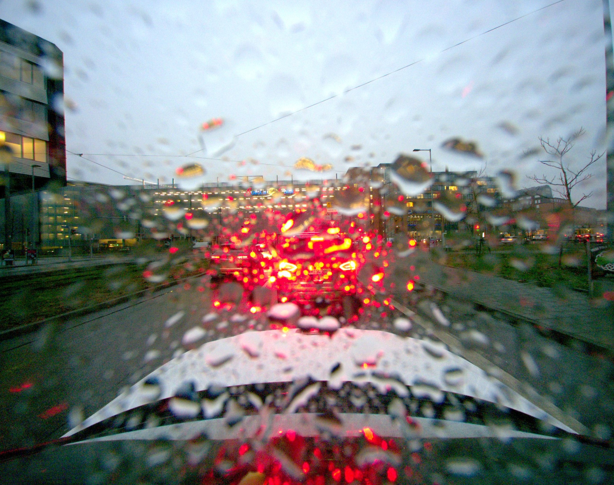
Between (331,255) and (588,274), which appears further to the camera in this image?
(588,274)

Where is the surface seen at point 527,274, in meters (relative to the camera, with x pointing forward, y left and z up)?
(7.73, -7.26, -1.11)

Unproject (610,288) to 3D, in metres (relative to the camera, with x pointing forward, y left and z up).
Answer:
(5.00, -6.50, -1.02)

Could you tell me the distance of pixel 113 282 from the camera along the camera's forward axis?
9.04 m

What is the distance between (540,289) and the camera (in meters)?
5.94

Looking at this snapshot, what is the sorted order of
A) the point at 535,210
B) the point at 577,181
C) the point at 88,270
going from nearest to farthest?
the point at 577,181 → the point at 88,270 → the point at 535,210

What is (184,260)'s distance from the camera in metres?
21.2

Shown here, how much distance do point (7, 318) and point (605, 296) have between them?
12.6 m

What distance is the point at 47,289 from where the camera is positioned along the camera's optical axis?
763 centimetres

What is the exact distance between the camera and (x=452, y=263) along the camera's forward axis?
11.7 meters

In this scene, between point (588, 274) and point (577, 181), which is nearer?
point (588, 274)

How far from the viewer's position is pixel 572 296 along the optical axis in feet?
17.0

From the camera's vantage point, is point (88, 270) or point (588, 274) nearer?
point (588, 274)

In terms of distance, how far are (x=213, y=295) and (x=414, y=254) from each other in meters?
15.4

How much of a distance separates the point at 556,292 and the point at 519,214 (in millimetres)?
35648

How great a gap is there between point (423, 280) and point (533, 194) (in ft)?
18.4

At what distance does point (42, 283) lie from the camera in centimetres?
935

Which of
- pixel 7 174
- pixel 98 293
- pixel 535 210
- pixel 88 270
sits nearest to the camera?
pixel 98 293

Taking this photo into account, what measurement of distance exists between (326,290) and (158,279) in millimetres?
7953

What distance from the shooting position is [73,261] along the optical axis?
2216 centimetres

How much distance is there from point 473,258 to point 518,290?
8.59 metres

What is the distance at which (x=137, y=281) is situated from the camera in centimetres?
888

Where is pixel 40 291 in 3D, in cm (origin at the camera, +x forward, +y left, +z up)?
(752, 887, -163)
